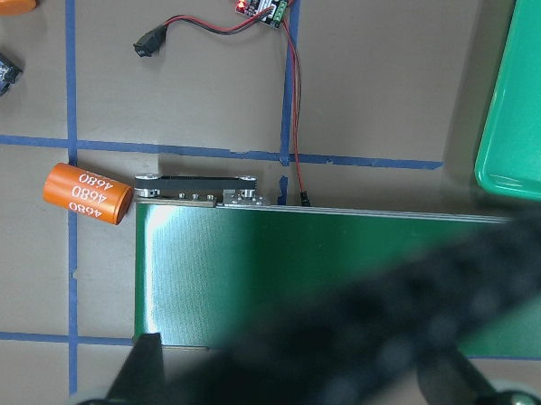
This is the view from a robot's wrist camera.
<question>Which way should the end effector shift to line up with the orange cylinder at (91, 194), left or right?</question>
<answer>Left</answer>
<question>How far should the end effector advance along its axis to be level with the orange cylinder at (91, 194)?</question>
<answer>Around 11.1in</answer>
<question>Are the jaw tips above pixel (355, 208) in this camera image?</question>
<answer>No</answer>
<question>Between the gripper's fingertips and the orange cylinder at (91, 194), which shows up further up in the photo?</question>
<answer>The orange cylinder at (91, 194)</answer>
